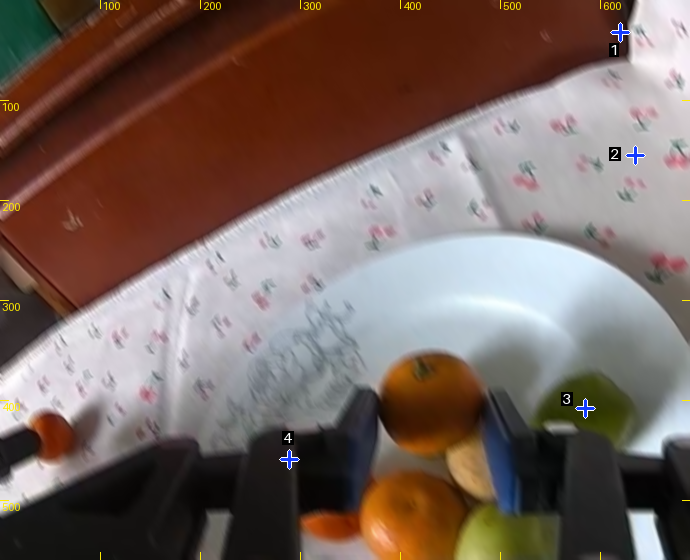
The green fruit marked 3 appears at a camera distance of 0.16 m.
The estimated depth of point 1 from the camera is 0.29 m.
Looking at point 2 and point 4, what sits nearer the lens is point 4.
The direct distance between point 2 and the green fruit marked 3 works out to 0.15 m.
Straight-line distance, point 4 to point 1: 0.32 m.
